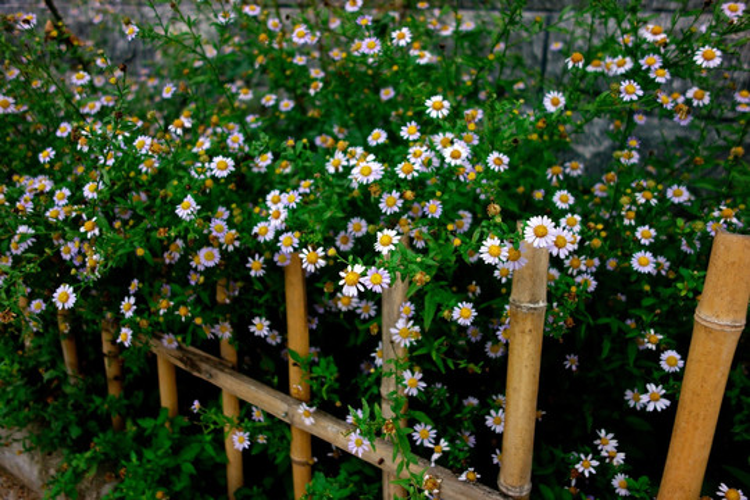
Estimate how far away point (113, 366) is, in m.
1.022
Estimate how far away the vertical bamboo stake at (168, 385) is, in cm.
98.3
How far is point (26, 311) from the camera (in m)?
1.017
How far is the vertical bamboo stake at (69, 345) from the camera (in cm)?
105.8
